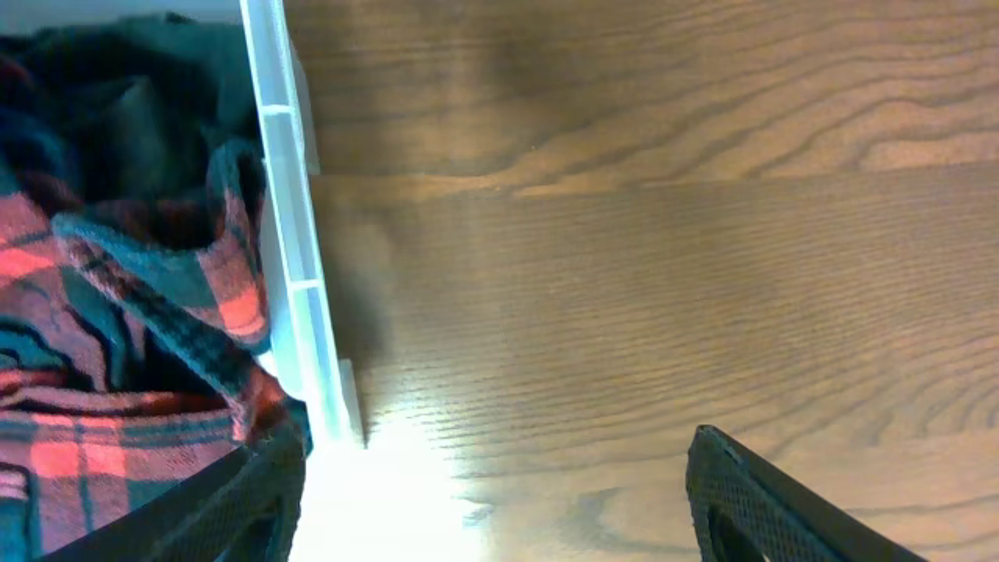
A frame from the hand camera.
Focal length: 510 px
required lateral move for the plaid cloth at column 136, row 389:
Left
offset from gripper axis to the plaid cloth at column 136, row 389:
Left 5.0 in, down 1.5 in
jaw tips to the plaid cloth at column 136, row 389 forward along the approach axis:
2.9 in
